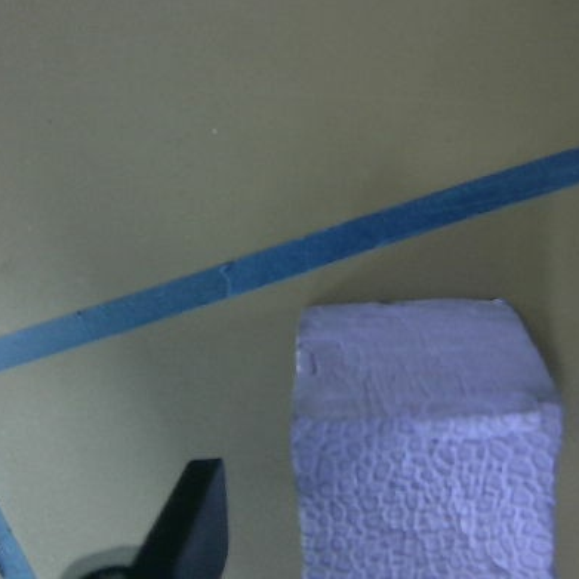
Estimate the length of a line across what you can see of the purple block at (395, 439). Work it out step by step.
Actual size ~ 5.4 cm
Edge pixels: (290, 439), (561, 439)
Apparent size = 561 - 290 = 271 px
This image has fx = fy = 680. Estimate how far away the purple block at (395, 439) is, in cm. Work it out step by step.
Distance from the camera = focal length * actual size / apparent size = 680 * 5.4 / 271 = 13.5 cm
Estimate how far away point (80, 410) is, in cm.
20.5
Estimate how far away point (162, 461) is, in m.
0.210
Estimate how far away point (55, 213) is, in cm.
19.1
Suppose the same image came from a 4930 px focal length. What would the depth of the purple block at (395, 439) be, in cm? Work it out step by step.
Distance from the camera = focal length * actual size / apparent size = 4930 * 5.4 / 271 = 98.2 cm
